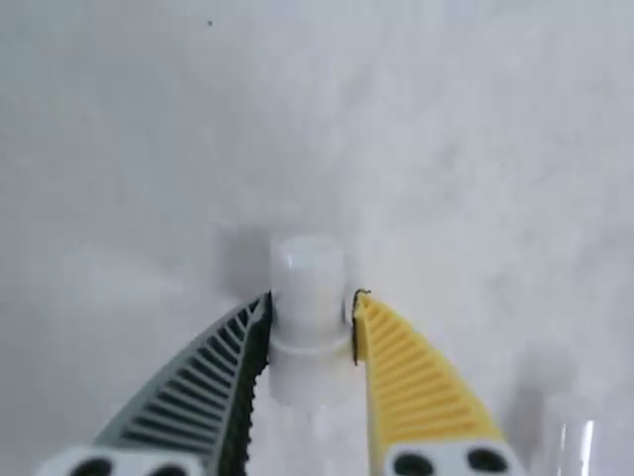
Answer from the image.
The distance between the camera and the surface at 236,41 comes out to 112 mm.
The camera is separated from the surface at 254,199 by 125 mm.
The distance between the lens and the surface at 605,36 is 110 mm.
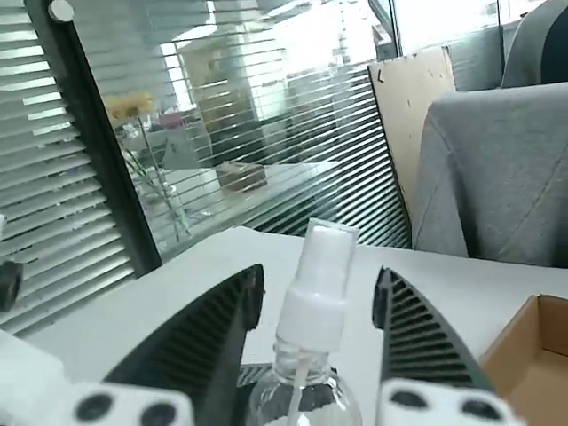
The distance between the camera and the surface at 249,62 comes out to 959 mm.
The camera is separated from the surface at 398,40 by 1422 mm.
The distance between the lens and the surface at 478,220 is 526 mm.
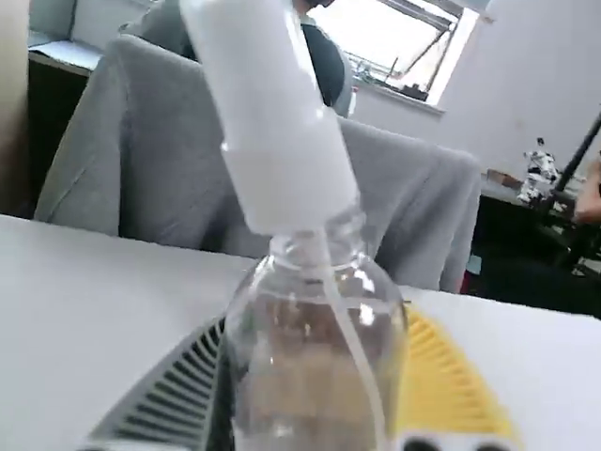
The distance between the camera and the surface at 515,291 comes out to 1638 mm.
The camera is separated from the surface at 214,241 by 531 mm.
The distance between the lens and the surface at 271,303 is 139 mm.
